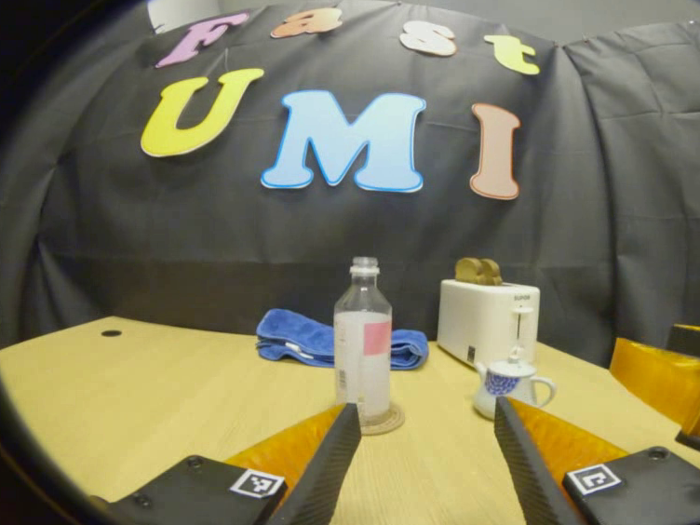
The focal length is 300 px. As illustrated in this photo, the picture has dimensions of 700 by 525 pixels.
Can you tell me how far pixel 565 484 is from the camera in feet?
0.157

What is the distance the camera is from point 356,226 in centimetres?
67.4

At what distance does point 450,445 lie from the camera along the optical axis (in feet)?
0.821

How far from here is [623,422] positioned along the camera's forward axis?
0.199 metres

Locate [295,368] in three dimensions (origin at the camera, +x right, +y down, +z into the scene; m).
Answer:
(-0.107, 0.214, 0.508)

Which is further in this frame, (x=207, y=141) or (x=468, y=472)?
(x=207, y=141)

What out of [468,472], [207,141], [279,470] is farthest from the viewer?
[207,141]

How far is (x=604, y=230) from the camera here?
63.2 cm

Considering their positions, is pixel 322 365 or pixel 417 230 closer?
pixel 322 365

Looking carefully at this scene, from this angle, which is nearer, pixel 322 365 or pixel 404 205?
pixel 322 365

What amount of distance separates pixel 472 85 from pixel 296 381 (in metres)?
0.945

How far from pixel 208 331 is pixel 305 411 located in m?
0.464

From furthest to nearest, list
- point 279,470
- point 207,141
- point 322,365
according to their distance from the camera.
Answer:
1. point 207,141
2. point 322,365
3. point 279,470

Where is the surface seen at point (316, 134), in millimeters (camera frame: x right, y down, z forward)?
(-101, -361, 684)

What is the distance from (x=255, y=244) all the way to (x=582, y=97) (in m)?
1.178

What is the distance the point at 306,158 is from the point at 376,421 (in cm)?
64.2

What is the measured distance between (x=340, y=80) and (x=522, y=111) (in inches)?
21.27

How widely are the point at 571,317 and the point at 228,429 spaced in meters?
0.845

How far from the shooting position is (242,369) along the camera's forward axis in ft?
1.588

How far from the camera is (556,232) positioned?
65.4 cm

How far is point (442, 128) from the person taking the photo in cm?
67.8

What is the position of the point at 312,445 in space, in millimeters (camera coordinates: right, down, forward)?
(-20, 82, 99)

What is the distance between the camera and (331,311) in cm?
67.3
